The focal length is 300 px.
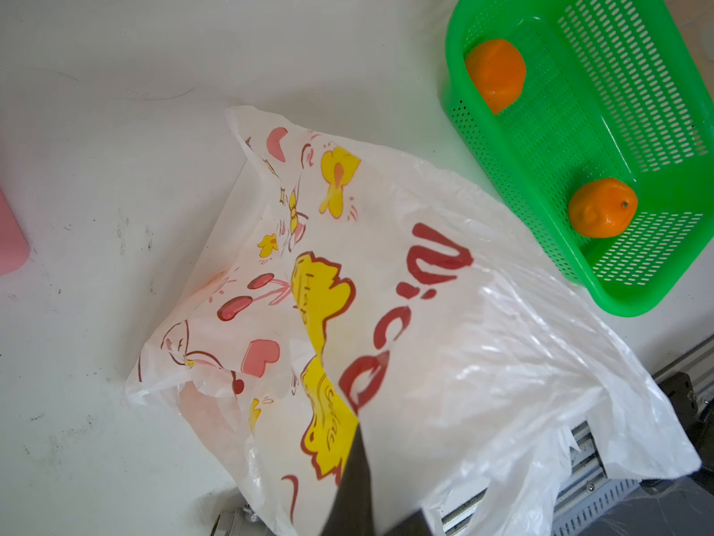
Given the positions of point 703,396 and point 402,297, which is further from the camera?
point 703,396

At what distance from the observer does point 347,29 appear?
0.354 meters

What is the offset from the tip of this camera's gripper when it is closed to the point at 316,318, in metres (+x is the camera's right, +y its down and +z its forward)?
(-0.023, -0.032, 0.024)

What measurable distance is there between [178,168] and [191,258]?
8.9cm

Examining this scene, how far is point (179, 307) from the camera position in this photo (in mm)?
315

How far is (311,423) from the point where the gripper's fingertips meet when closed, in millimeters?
93

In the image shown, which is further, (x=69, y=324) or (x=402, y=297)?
(x=69, y=324)

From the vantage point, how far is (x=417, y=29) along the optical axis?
36.8 centimetres

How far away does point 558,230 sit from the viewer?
292 millimetres

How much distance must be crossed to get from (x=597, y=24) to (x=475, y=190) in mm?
423

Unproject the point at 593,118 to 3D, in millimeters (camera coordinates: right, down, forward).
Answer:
(342, -202, 404)

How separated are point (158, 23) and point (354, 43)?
20.6 centimetres

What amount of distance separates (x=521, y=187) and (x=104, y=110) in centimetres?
42.8

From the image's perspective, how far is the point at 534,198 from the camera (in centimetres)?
29.2

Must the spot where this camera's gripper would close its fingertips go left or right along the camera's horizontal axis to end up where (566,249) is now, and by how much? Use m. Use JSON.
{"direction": "right", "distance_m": 0.214}

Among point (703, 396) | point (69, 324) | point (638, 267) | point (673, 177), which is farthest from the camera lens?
point (703, 396)

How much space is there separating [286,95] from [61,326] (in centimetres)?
31.7

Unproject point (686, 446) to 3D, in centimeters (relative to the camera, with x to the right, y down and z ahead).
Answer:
(14.3, 7.3, 11.9)

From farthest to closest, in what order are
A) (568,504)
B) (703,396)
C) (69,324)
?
(703,396)
(568,504)
(69,324)

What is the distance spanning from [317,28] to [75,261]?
34.6cm

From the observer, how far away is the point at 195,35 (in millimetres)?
329

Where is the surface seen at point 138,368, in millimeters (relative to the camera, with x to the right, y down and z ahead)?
(-218, 95, 316)

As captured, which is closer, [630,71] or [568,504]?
[630,71]

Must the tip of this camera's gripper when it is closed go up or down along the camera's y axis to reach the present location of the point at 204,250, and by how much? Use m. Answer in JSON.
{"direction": "up", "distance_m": 0.067}

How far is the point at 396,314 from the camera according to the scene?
0.318 feet

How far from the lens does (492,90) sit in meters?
0.339

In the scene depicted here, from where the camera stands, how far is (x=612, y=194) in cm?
36.2
